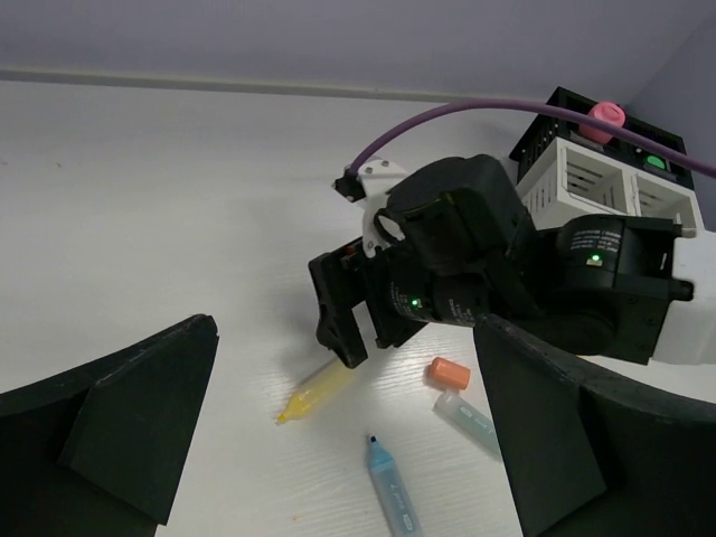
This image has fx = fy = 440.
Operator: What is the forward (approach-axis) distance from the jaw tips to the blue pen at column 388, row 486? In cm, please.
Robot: about 1.5 centimeters
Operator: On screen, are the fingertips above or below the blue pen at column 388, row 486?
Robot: above
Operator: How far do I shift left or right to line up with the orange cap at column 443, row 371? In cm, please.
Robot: 9.0 centimeters right
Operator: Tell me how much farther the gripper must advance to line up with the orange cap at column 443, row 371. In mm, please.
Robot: about 123 millimeters
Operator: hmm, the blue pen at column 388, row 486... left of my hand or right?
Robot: right
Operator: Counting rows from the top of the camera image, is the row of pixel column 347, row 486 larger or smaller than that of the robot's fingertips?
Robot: larger
